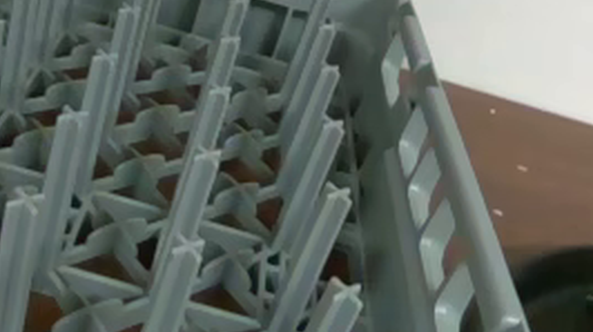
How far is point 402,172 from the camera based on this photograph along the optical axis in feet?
1.241

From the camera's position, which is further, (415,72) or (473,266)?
(415,72)

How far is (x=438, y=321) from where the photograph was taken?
29.0 centimetres

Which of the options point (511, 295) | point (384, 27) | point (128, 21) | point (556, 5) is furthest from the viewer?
point (556, 5)

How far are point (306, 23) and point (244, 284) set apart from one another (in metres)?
0.207

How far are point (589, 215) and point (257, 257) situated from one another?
0.293 metres

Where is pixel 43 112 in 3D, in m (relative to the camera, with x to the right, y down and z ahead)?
(-0.146, -0.030, 0.403)

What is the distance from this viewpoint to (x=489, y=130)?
602mm

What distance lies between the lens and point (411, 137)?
38.6cm

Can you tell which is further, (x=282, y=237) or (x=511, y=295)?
(x=282, y=237)

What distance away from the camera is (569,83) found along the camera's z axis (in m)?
0.665

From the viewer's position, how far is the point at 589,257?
0.453 m

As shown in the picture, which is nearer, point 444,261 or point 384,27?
point 444,261

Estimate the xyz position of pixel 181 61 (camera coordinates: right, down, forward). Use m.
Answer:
(-0.082, -0.074, 0.502)

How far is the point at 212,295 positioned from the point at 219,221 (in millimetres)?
53

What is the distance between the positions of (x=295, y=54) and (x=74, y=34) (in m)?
0.160

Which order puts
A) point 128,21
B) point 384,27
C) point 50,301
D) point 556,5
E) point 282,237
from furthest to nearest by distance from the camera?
point 556,5 → point 384,27 → point 128,21 → point 282,237 → point 50,301

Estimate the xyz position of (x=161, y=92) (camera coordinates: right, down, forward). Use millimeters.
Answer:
(-88, -48, 461)

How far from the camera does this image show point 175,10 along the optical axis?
516mm

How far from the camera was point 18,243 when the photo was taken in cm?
23.5

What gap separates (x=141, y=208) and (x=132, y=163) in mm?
28

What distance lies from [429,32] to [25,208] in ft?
1.562

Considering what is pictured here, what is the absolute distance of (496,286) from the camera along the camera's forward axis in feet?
0.852
